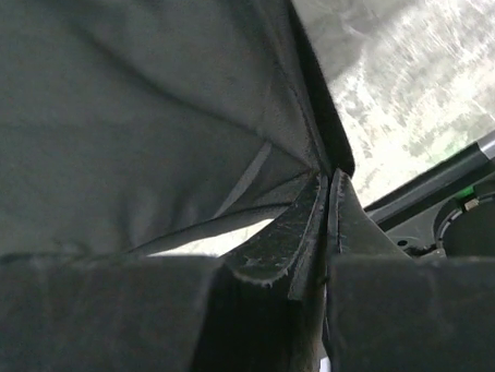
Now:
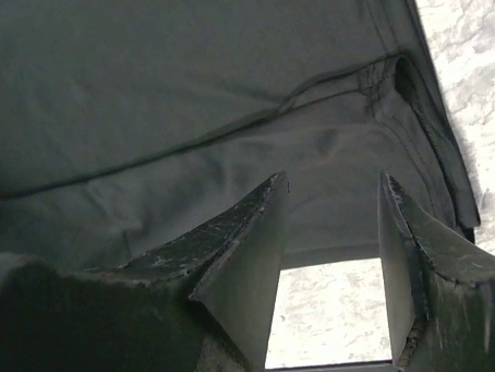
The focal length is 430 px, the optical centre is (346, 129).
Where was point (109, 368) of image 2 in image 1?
on the gripper
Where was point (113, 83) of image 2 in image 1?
out of view
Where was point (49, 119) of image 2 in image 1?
out of view
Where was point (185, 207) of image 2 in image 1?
out of view
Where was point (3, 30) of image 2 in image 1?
out of view
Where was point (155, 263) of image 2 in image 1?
on the gripper
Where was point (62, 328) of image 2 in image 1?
on the gripper
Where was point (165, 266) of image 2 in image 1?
on the gripper
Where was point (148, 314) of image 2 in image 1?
on the gripper
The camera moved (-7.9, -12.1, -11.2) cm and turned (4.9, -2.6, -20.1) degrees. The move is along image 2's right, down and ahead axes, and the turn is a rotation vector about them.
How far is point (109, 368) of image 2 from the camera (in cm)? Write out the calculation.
Same point in image 1: it moves with the camera, so can't triangulate
Depth ≈ 4.7 cm
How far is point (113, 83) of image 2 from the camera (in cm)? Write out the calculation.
Same point in image 1: out of view, so can't triangulate
Depth ≈ 27.2 cm
